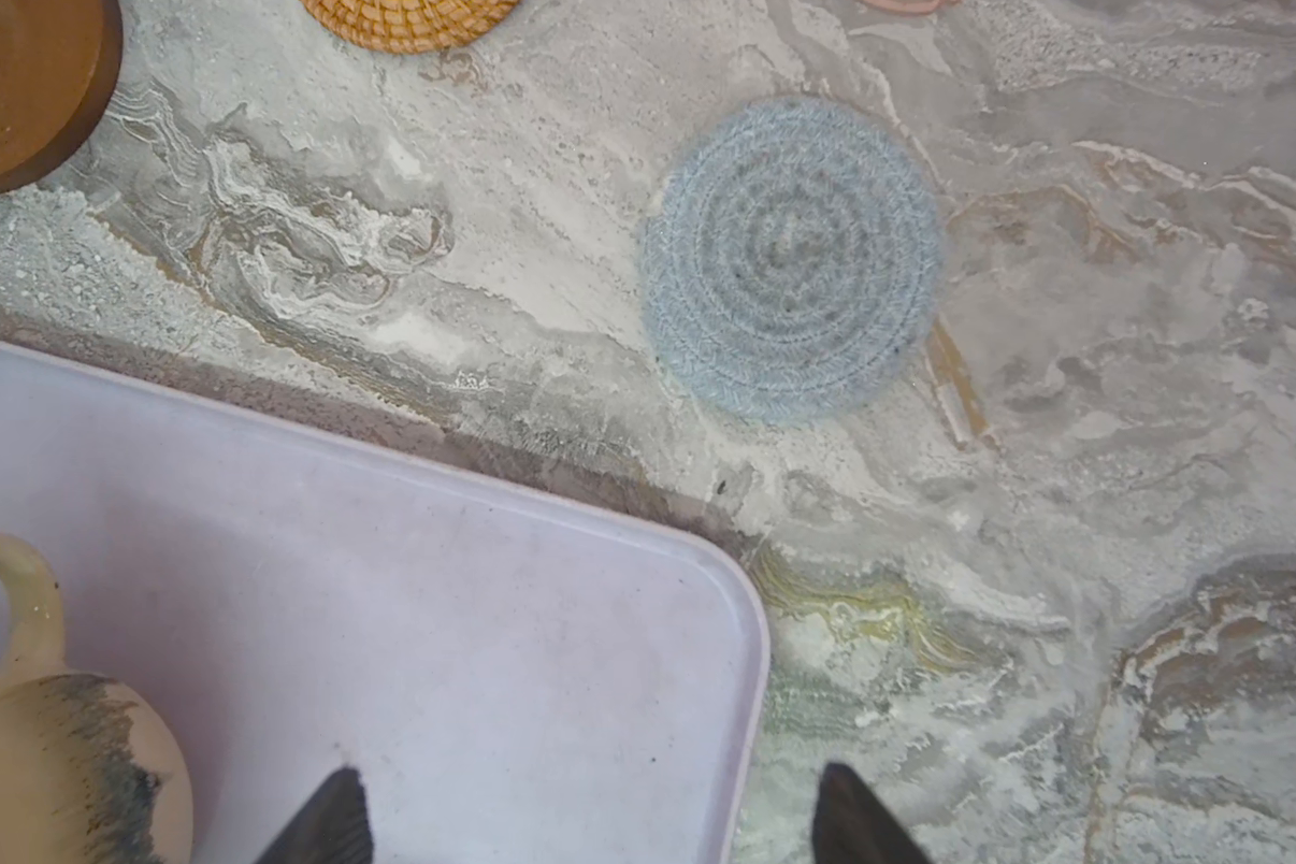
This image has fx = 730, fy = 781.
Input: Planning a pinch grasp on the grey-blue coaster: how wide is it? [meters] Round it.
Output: 0.10 m.
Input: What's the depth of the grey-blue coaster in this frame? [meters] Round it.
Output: 0.25 m.
